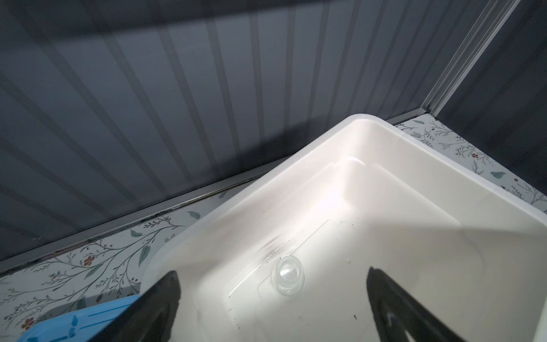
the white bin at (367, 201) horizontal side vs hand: right
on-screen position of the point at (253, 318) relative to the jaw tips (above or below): below
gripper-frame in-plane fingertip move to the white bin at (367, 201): right: 16.7 cm, down: 10.6 cm
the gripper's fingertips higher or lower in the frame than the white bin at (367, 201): lower
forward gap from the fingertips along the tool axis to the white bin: 21.4 cm
